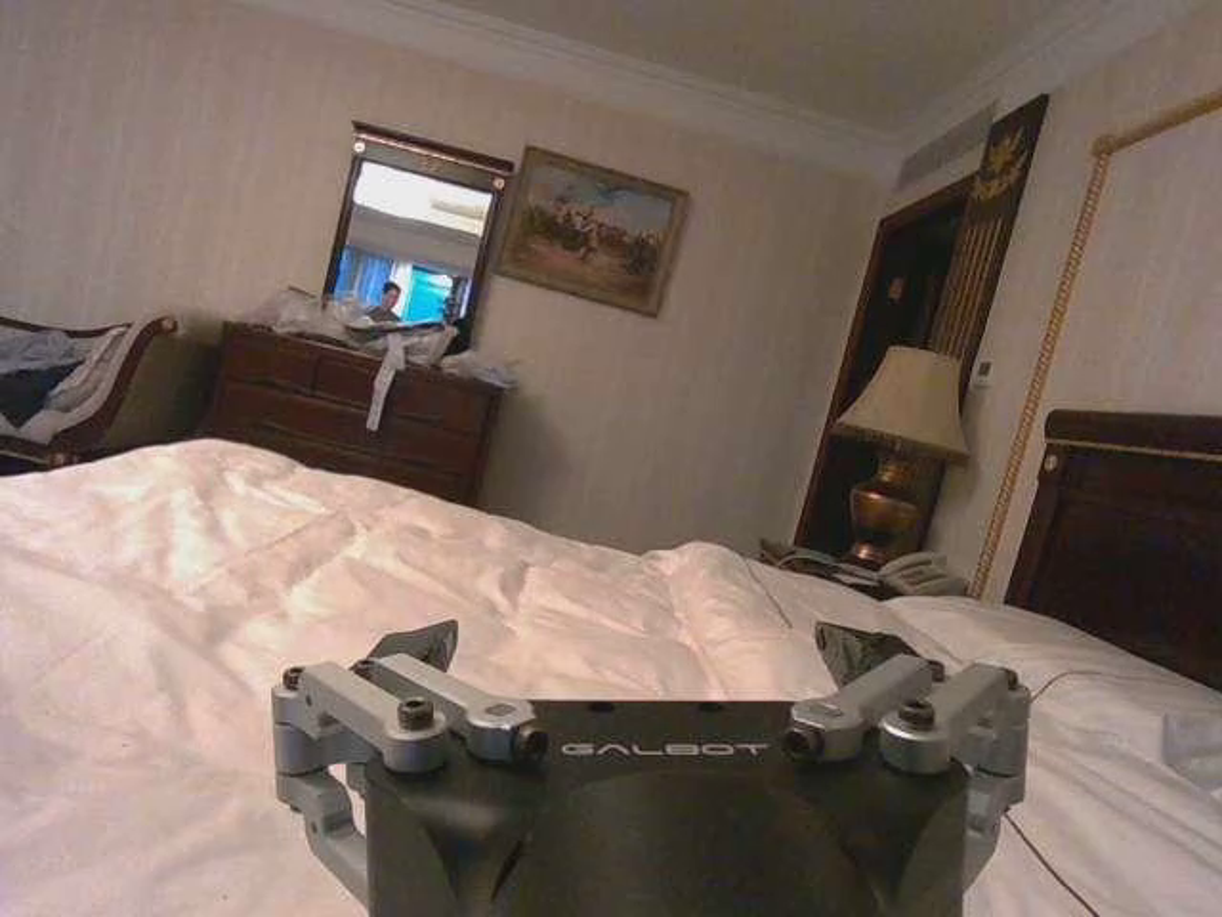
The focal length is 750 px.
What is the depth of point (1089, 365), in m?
2.02
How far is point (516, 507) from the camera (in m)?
3.74
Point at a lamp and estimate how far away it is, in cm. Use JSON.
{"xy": [905, 411], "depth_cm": 234.1}
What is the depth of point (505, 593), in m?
1.18
